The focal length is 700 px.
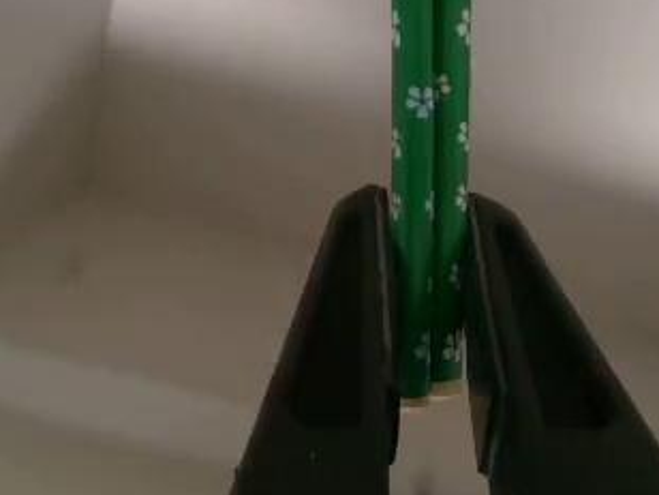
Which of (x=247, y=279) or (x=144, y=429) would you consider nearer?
(x=144, y=429)

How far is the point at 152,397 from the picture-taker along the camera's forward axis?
188 millimetres

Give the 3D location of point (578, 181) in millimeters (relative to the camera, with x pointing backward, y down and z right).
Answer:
(-287, -28, 104)

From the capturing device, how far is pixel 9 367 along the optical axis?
187 millimetres

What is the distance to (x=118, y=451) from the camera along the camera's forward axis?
176 mm

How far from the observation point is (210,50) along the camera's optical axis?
0.918 feet

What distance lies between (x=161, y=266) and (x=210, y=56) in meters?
0.087

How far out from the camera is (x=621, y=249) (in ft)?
0.970

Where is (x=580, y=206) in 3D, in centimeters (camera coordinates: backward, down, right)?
(-29.1, -1.7, 10.6)

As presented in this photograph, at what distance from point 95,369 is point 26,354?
18 mm

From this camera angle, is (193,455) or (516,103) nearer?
(193,455)

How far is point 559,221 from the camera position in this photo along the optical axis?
29.3 centimetres

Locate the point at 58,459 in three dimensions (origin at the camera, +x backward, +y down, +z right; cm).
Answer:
(-17.2, 5.0, -6.4)

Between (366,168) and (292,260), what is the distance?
49 millimetres

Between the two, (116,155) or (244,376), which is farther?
(116,155)

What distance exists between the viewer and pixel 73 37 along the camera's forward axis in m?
0.254

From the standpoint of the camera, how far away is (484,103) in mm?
279

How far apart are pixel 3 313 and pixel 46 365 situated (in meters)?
0.026

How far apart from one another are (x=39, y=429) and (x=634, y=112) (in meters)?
0.241

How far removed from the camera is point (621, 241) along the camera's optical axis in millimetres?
295

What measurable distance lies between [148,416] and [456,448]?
8.3 cm
